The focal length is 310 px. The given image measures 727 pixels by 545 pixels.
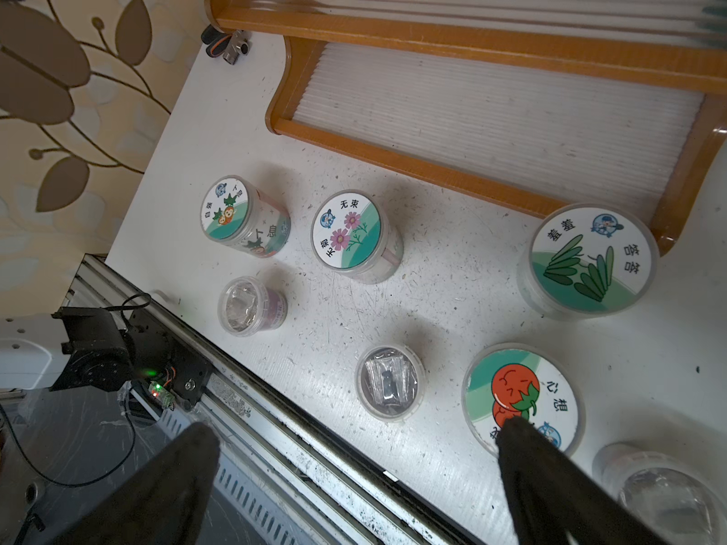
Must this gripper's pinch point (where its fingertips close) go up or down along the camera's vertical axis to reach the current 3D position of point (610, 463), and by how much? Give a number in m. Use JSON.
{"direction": "down", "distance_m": 0.090}

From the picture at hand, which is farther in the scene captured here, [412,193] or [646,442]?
[412,193]

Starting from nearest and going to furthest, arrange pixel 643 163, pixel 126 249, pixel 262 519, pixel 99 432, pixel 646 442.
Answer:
pixel 646 442, pixel 643 163, pixel 262 519, pixel 99 432, pixel 126 249

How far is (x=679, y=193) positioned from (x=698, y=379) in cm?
15.0

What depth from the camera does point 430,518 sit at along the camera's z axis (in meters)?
0.327

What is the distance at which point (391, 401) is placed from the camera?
29.4 cm

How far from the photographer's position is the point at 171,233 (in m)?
0.528

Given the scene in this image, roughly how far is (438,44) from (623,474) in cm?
32.4

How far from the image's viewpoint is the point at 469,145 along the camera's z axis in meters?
0.376

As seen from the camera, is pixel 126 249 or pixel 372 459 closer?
pixel 372 459

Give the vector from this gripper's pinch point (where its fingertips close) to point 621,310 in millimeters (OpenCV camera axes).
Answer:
(188, -24, 132)

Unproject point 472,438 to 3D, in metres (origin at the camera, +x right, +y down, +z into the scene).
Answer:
(0.111, 0.158, 0.320)

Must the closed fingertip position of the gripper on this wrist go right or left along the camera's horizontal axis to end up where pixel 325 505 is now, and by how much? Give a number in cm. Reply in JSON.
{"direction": "left", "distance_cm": 4.2}

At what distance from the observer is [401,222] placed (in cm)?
38.9

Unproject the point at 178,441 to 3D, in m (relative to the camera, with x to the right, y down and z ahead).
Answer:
(-0.049, 0.041, 0.079)

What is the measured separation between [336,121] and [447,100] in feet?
0.517

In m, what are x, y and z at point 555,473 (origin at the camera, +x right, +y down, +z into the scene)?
(0.044, 0.043, 0.074)

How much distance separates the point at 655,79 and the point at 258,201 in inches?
14.41

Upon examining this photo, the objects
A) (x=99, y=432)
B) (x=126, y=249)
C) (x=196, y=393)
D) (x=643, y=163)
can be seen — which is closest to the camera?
(x=643, y=163)

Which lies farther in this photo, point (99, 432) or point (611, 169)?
point (99, 432)

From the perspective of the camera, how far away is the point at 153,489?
67 mm

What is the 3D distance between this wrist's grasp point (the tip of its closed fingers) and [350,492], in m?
0.313

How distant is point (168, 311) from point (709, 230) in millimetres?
693

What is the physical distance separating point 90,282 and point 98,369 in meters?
0.329

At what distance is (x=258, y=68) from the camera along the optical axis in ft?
1.741

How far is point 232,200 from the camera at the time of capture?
0.376 m

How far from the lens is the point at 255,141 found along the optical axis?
1.641 feet
